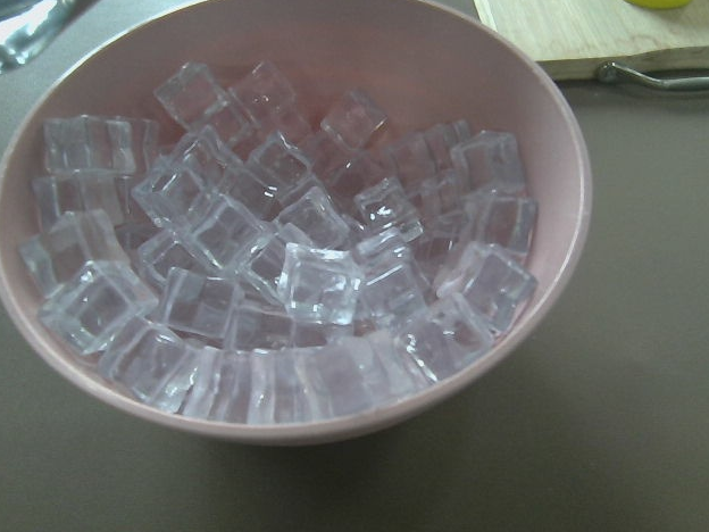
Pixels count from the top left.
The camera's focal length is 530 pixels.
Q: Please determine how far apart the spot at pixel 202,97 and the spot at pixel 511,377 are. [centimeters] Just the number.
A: 18.7
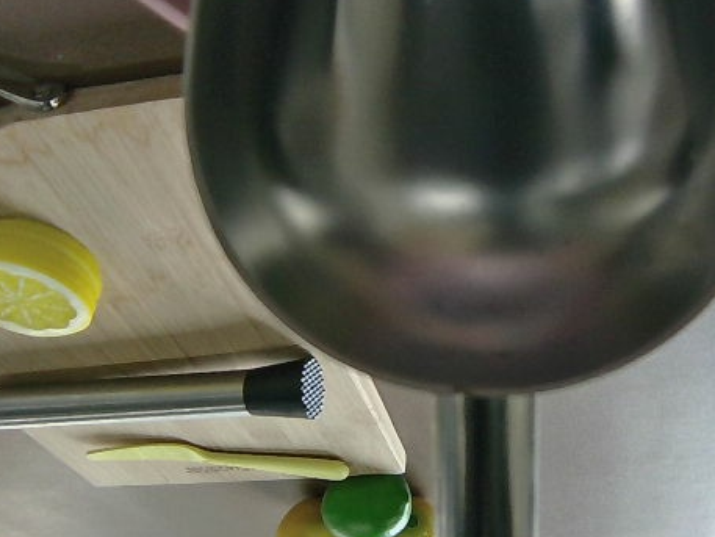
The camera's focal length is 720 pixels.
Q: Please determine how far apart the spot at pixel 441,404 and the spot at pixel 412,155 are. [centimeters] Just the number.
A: 3.9
